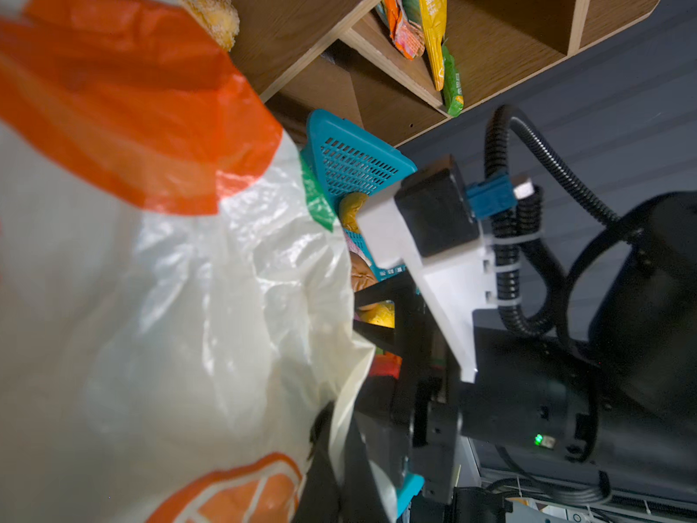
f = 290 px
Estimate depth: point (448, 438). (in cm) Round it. The camera is 13 cm from point (448, 438).
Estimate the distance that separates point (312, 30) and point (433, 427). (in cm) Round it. ~25 cm
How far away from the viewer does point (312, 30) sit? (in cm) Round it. 21 cm or so.
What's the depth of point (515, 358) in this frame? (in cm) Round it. Depth: 15 cm.
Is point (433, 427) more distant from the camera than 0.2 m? No.
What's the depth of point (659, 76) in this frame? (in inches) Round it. Approximately 16 in.
